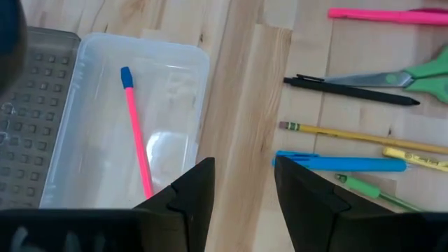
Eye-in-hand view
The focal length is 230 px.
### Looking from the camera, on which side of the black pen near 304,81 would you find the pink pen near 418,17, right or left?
Right.

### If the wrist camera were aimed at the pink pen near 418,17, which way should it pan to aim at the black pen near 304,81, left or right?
Left.

